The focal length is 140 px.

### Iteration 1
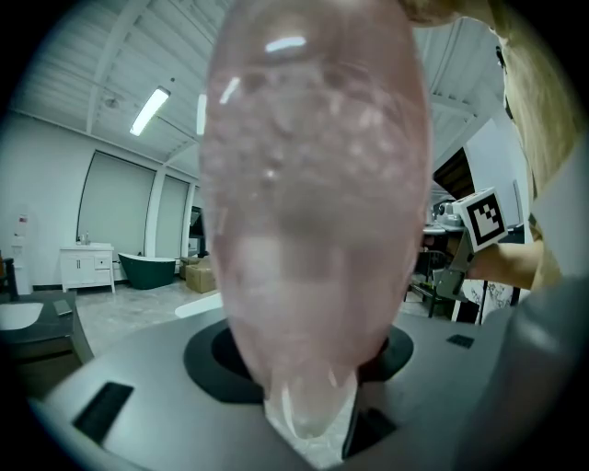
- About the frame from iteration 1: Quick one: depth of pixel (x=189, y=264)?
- 2.64 m

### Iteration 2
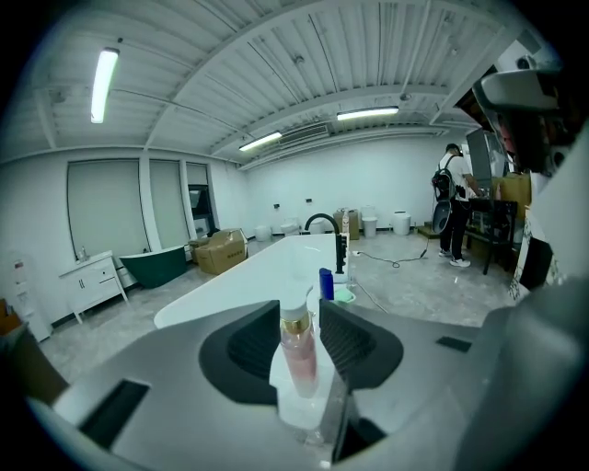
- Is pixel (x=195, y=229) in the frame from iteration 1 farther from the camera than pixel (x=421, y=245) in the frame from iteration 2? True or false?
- True
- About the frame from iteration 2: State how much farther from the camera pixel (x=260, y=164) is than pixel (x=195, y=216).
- 1.14 m
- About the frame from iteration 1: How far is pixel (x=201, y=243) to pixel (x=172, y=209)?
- 1.38 m
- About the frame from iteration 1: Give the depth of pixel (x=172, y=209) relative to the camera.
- 2.81 m
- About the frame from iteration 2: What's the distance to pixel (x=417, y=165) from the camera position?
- 2.74 m
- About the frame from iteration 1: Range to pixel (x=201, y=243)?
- 3.83 m
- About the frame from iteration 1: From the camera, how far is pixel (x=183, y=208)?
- 3.13 m
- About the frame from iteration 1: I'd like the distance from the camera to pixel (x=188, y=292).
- 2.15 m
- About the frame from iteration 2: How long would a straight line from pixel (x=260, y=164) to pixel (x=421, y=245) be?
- 4.95 m
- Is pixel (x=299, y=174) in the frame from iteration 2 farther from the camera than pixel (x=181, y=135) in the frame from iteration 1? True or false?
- True
